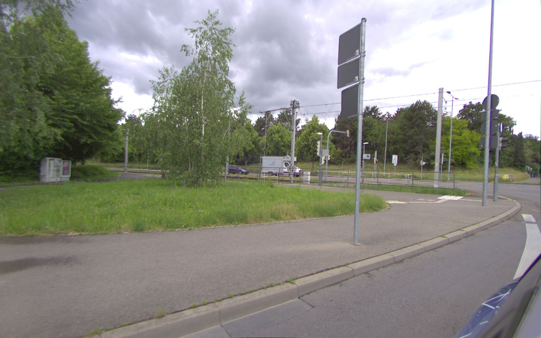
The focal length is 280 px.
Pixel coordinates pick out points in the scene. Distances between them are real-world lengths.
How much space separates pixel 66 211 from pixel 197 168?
19.2 feet

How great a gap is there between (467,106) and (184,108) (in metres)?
82.0

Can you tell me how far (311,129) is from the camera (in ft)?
162

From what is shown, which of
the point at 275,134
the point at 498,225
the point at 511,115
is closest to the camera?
the point at 498,225

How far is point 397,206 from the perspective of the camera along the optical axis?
10511mm

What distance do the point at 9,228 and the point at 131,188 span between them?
5143 millimetres

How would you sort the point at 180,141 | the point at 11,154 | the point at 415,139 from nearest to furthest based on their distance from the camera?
the point at 180,141 < the point at 11,154 < the point at 415,139

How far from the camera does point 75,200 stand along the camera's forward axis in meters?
7.54

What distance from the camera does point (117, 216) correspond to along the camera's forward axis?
6.44m

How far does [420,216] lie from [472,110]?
77.0 meters

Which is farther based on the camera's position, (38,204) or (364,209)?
(364,209)

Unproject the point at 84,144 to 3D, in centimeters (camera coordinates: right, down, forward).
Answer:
(-1468, -162, 2252)

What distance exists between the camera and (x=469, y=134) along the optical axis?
62.1 meters

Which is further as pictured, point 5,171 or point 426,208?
point 5,171

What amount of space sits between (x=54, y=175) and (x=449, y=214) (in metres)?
21.7

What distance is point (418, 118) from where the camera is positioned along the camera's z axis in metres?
62.2

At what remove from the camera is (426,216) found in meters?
7.90

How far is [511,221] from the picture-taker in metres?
7.79

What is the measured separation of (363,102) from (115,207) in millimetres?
6185

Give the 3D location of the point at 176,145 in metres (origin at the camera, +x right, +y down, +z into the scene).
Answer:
(-4.07, -0.89, 12.66)

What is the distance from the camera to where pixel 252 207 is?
314 inches

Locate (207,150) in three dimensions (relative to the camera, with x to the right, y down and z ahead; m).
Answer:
(-2.55, -0.64, 12.03)

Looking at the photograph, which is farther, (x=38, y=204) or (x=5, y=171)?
(x=5, y=171)
